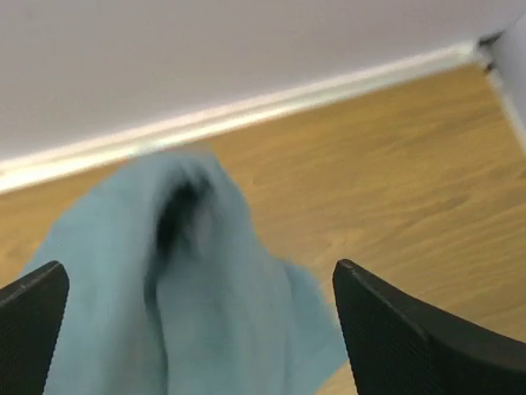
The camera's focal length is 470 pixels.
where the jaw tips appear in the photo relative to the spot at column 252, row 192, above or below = Below.
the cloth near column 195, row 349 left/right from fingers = 0.4 inches to the left.
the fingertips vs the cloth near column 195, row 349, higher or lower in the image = Higher.
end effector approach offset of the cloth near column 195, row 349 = 3.1 inches.
